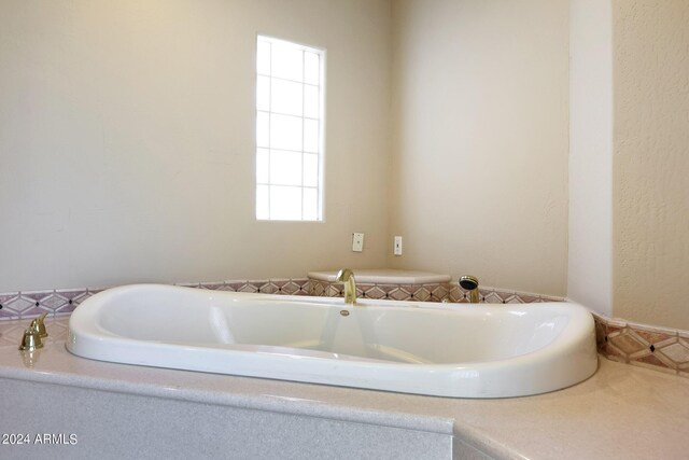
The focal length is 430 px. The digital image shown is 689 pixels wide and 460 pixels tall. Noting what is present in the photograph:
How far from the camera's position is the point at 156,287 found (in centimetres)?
189

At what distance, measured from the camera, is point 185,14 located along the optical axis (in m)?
2.15

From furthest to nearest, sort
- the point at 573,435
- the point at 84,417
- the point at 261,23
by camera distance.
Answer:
the point at 261,23
the point at 84,417
the point at 573,435

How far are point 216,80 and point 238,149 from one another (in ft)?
1.20

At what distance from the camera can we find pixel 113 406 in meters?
1.08

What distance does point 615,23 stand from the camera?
137cm

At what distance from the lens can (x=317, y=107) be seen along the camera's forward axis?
2.61 meters

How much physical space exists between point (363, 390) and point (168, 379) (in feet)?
1.62

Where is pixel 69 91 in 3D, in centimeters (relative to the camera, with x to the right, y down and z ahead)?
(-122, -62, 190)

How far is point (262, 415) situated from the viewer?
971 mm

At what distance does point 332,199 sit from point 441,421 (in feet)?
6.04

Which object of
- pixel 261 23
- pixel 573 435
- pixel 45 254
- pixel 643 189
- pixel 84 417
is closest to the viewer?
pixel 573 435

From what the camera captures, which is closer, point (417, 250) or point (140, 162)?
point (140, 162)

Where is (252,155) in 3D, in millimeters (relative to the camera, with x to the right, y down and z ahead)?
(-504, -407, 2338)

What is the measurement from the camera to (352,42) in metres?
2.66

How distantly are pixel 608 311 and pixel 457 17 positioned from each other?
67.3 inches

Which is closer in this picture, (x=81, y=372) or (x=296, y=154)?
(x=81, y=372)

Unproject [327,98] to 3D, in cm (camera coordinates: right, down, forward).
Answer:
(-10, -79, 258)

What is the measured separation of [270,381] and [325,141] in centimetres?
176

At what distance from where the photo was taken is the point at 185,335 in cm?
186

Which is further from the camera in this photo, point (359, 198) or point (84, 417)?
point (359, 198)

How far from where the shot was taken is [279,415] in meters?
0.96

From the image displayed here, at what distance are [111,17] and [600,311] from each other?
237 cm
